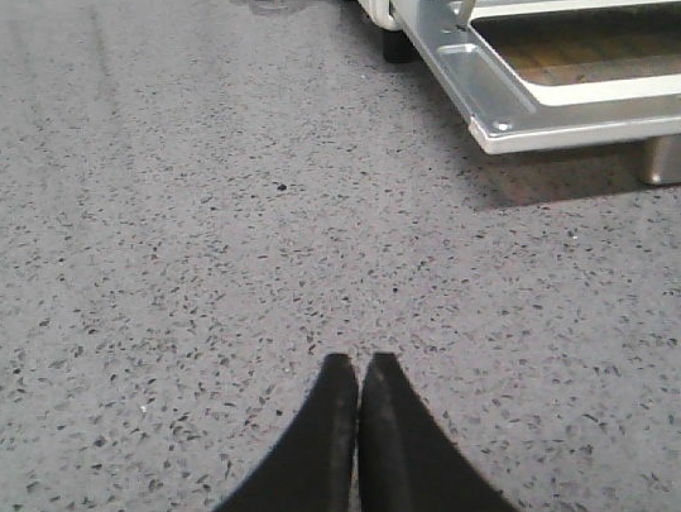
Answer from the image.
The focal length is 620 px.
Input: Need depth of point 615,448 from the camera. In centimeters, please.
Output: 15.8 cm.
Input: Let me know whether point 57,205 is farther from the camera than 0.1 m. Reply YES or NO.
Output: YES.
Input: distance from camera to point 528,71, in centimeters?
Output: 34.9 cm.
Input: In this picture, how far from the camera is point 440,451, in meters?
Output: 0.081 m.
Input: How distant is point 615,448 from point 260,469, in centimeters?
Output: 11.5 cm.
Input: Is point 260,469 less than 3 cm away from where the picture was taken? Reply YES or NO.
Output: NO.
